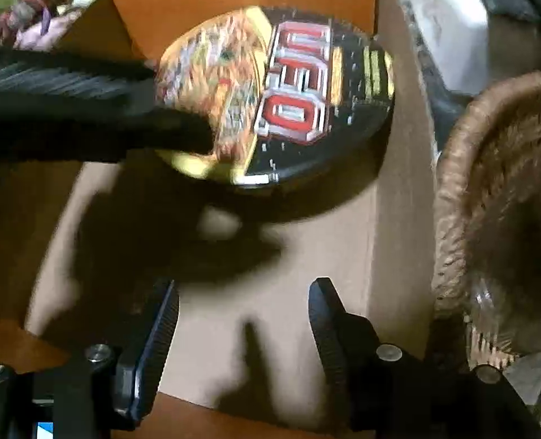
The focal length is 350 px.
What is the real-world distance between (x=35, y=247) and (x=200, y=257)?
13.0 cm

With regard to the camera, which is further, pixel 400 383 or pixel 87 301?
pixel 87 301

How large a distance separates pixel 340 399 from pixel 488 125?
0.529 feet

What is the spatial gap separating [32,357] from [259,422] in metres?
0.130

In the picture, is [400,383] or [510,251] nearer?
[400,383]

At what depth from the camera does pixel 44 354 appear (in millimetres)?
167

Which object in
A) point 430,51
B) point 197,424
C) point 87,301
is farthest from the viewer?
point 430,51

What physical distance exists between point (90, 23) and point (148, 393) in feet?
0.951

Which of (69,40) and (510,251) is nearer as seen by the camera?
(510,251)

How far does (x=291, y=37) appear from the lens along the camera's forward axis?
219 mm

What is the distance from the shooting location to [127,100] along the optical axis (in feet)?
0.298

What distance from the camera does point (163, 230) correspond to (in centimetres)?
22.6

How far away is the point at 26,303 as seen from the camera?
0.686 ft

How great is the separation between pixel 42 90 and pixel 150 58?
10.92 inches

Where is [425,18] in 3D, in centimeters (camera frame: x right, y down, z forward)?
(14.2, -17.3, 24.9)

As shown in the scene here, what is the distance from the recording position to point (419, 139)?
0.138 metres

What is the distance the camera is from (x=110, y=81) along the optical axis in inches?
3.40

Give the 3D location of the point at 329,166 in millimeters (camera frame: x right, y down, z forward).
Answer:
(31, -27, 177)

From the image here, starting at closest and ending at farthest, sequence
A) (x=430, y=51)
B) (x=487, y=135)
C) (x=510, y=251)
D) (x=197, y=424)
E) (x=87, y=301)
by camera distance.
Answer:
(x=197, y=424), (x=487, y=135), (x=510, y=251), (x=87, y=301), (x=430, y=51)

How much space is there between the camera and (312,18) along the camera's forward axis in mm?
223

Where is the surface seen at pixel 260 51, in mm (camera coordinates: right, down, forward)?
(-5, -113, 217)

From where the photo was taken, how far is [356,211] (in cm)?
21.6

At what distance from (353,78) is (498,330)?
0.572 feet
